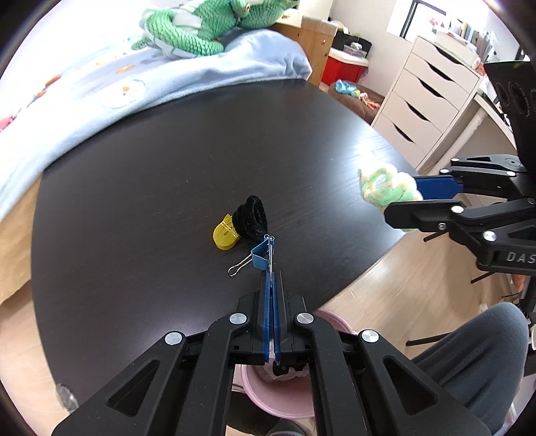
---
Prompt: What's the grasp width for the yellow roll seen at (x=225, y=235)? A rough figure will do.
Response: Approximately 2 cm.

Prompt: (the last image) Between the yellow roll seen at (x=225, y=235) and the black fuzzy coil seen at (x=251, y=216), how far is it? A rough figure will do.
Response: Approximately 3 cm.

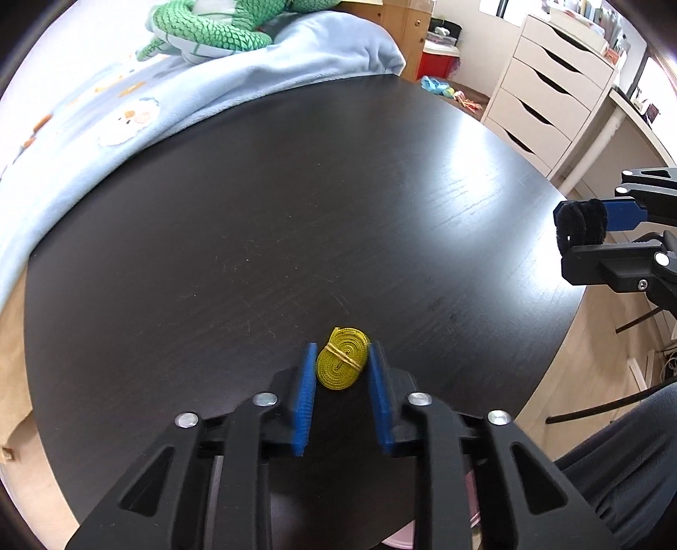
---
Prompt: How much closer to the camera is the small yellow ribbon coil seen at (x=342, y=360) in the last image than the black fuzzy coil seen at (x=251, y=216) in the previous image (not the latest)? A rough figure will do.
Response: 5 cm.

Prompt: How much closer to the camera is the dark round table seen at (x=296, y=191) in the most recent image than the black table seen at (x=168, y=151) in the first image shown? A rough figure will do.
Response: 5 cm.

